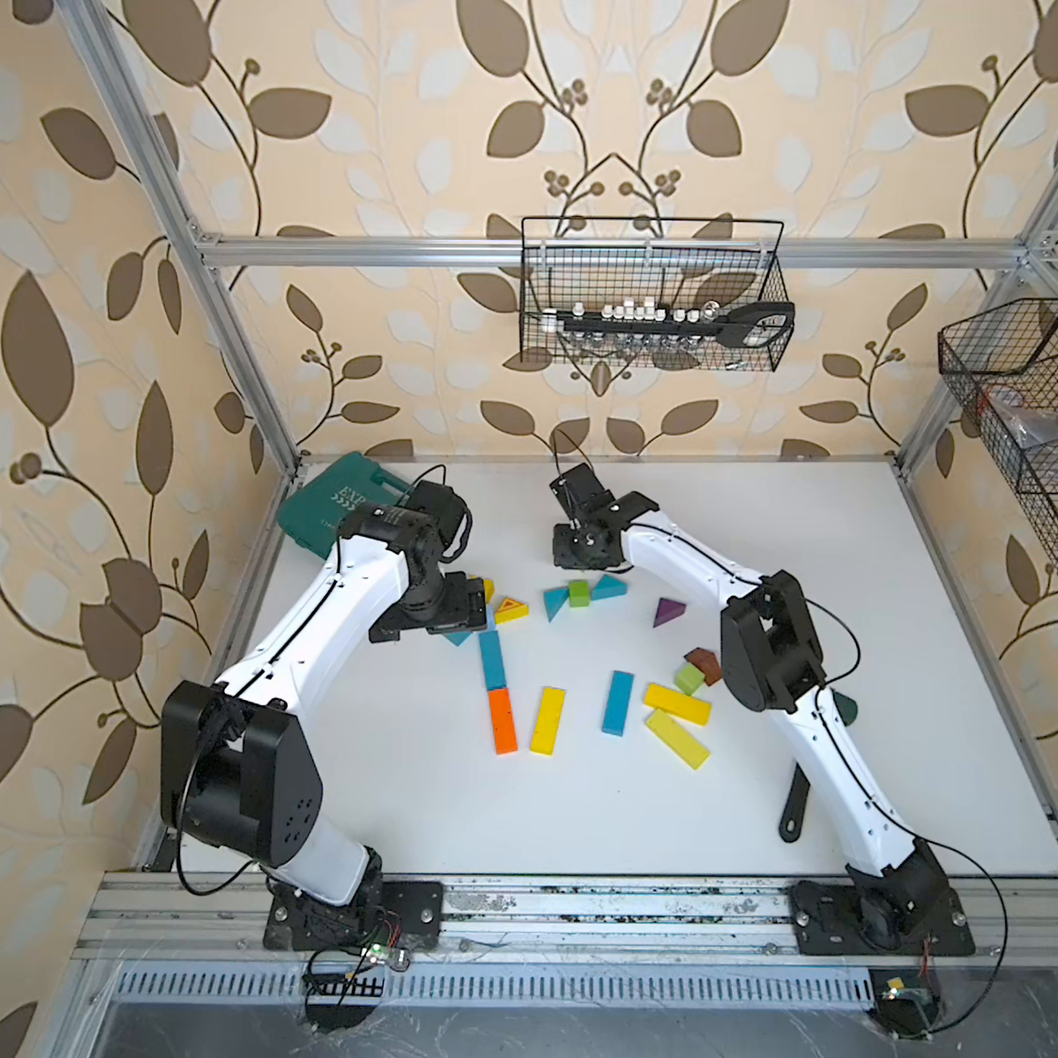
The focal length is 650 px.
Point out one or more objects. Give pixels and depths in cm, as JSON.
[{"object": "purple triangle block", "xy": [665, 612], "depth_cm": 99.4}, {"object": "yellow rectangular block", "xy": [547, 720], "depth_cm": 90.4}, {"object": "orange rectangular block", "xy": [502, 725], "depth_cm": 90.1}, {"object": "teal long block upright", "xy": [621, 693], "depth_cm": 93.2}, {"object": "yellow rectangular block", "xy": [658, 697], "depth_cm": 93.0}, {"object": "lime yellow rectangular block", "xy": [658, 720], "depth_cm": 90.1}]
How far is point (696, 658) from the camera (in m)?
0.95
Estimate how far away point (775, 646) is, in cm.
68.0
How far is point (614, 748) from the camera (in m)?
0.89
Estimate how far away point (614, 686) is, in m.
0.94
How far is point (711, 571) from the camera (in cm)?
69.8
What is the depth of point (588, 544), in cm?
81.3
